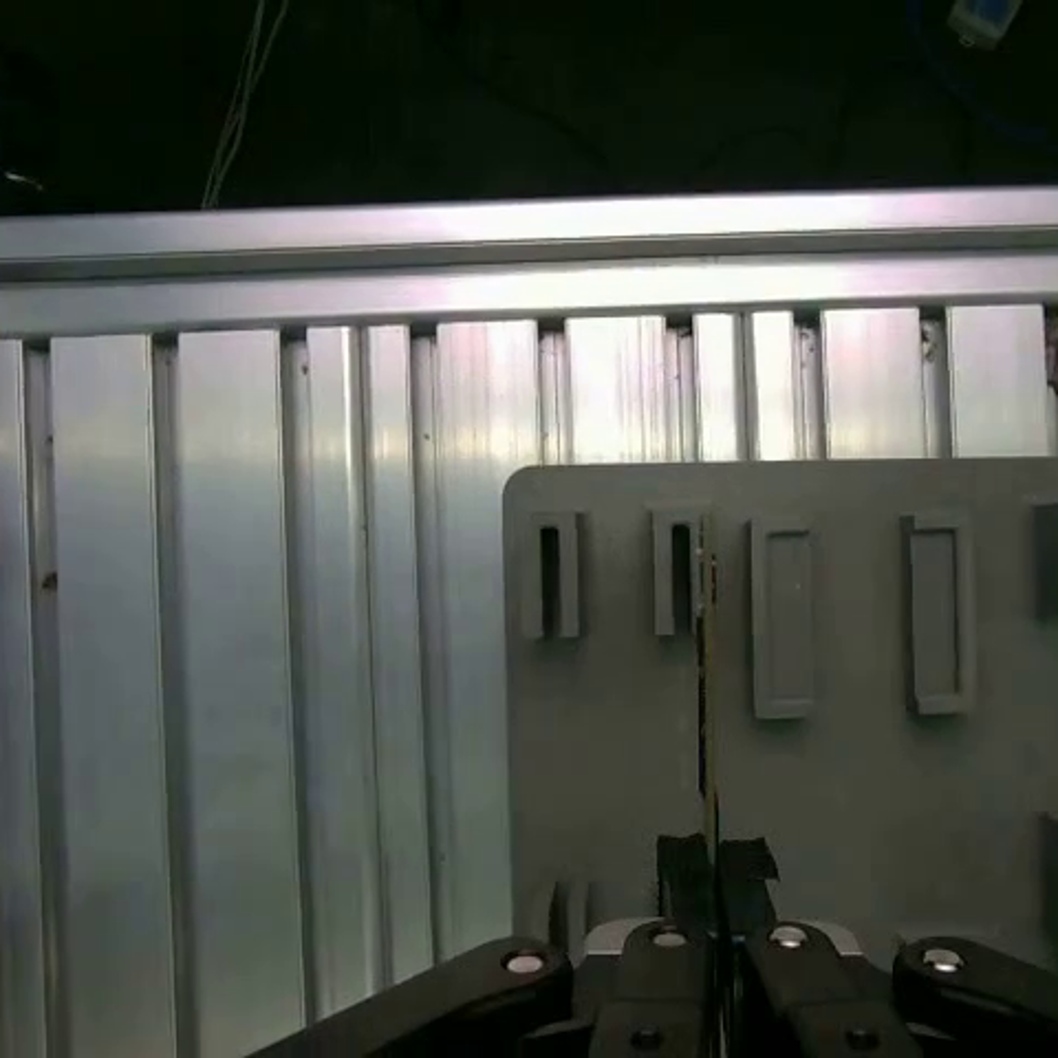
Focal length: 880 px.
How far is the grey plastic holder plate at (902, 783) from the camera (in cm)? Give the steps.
Actual size ≈ 14.7 cm
Edge pixels: (872, 463), (872, 951)
Size in pixels = 951 - 463 = 488 px
Distance = focal length × actual size / size in pixels = 880 × 14.7 / 488 = 26.5 cm
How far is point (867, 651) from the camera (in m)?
0.262
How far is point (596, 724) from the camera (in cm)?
26.1
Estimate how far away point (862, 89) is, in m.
1.101
